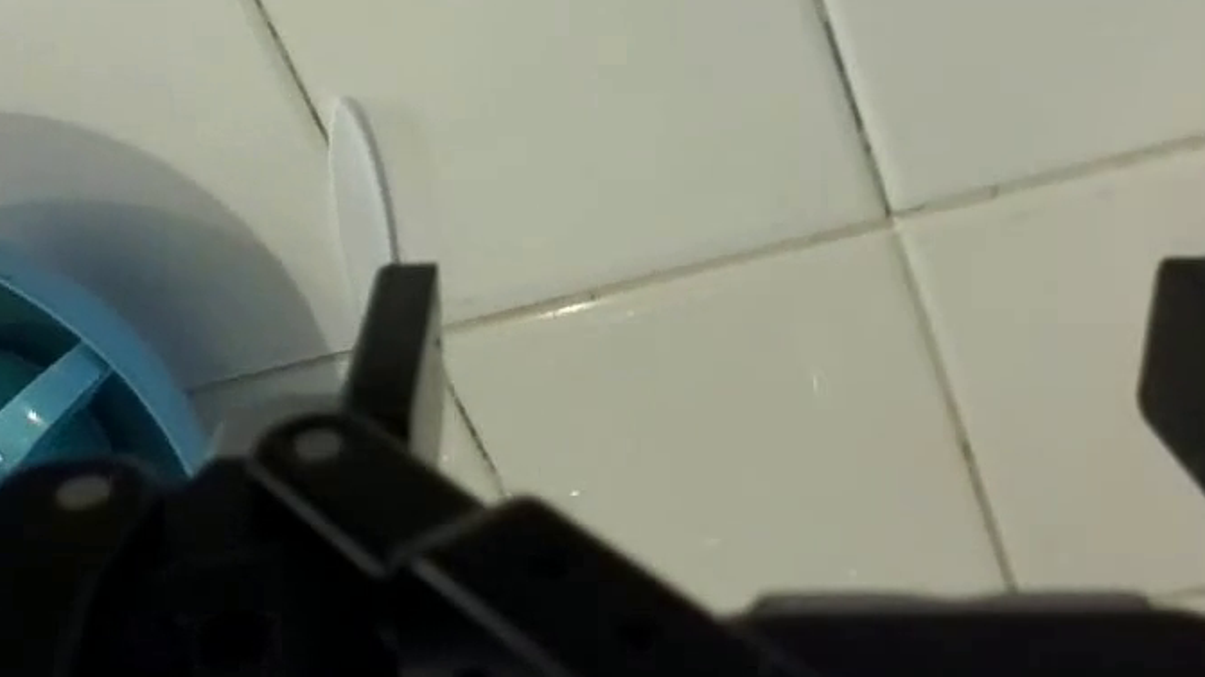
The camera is 244 millimeters above the work surface.
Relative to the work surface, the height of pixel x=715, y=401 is 0 millimeters.
